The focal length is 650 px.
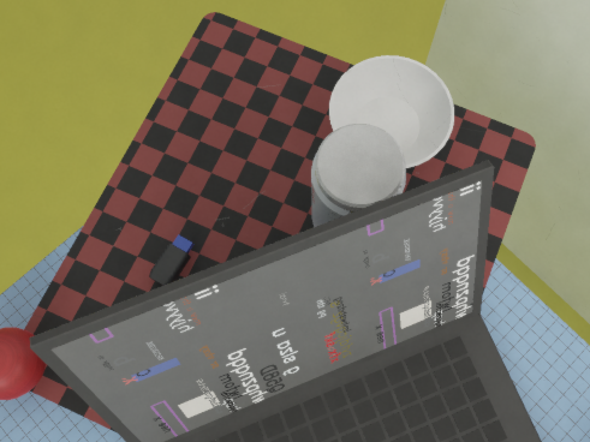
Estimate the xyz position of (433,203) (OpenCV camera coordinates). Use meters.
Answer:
(0.093, -0.012, 0.436)

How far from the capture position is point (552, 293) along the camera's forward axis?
53.99 inches

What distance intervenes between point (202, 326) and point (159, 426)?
5.10 inches

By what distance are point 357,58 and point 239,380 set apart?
116.5cm

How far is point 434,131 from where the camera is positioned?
2.054 feet

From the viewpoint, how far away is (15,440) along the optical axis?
0.573m

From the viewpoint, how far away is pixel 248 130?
64.9 cm

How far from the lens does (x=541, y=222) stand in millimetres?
1202

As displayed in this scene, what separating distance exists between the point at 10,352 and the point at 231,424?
0.620ft

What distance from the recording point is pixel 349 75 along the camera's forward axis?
62.6 centimetres

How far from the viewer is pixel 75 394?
22.87 inches

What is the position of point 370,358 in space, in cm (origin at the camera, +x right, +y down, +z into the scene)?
(6.6, 12.0, 56.9)

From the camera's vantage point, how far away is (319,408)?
0.559 metres

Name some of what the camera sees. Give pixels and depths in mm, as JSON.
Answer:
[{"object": "laptop", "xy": [332, 399], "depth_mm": 560}, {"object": "bowl", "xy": [397, 103], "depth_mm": 649}, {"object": "jar", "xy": [355, 171], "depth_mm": 490}, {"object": "plug", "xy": [172, 261], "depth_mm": 595}]
